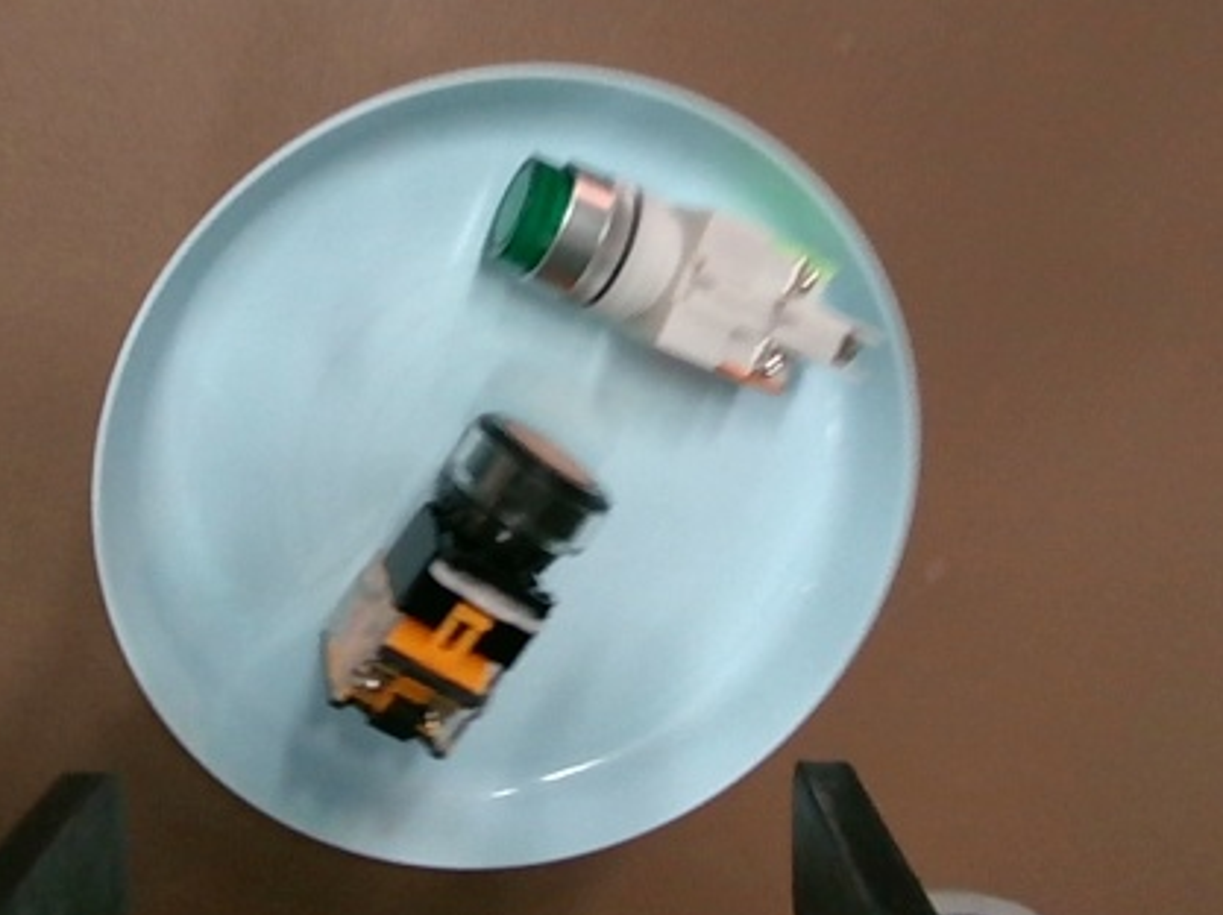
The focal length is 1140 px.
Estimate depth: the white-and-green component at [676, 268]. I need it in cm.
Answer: approx. 23.2 centimetres
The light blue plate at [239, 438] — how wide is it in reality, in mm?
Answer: approx. 186 millimetres
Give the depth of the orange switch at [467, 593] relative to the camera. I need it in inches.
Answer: approx. 9.1 inches
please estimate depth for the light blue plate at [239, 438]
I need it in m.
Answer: approx. 0.247 metres
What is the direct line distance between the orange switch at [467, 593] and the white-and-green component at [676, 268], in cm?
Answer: approx. 7.9 centimetres
